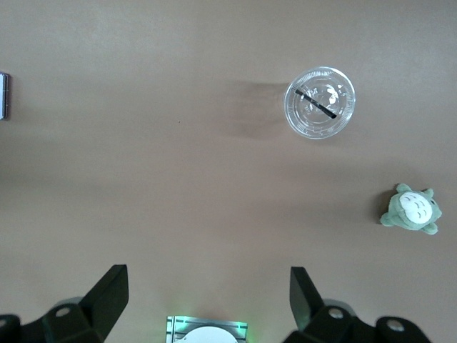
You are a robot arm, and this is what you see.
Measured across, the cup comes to 9.9 cm.
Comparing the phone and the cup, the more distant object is the phone.
